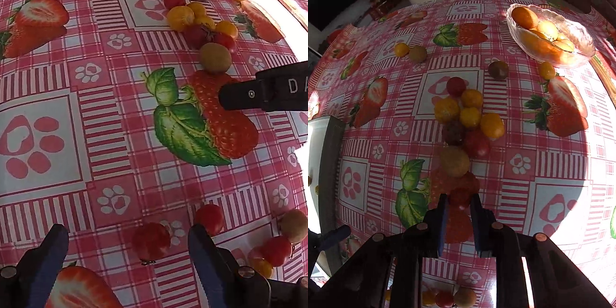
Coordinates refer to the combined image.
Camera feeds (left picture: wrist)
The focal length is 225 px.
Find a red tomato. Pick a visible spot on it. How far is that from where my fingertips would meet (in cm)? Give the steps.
Where the fingertips would meet: pixel (128, 227), depth ≈ 13.1 cm
Red tomato: pixel (151, 242), depth ≈ 12.2 cm
Ahead = object depth − fingertip depth = 12.2 − 13.1 = -0.9 cm
Right of the fingertips ≈ 1.3 cm
Down from the fingertips ≈ 0.7 cm
Total distance = √(ahead² + right² + down²) = √((-0.9)² + 1.3² + 0.7²) = 1.7 cm
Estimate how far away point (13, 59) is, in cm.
14.7
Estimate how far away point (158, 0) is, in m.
0.175
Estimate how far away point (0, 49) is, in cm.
14.9
